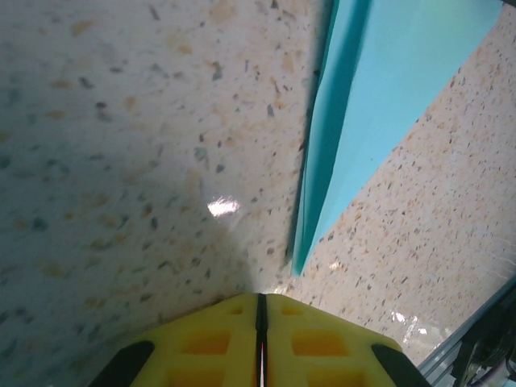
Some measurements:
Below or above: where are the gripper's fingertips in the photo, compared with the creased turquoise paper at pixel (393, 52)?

Below

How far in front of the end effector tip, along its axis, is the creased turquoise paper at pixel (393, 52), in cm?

About 4.1 cm

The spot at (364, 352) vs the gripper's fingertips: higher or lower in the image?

Lower

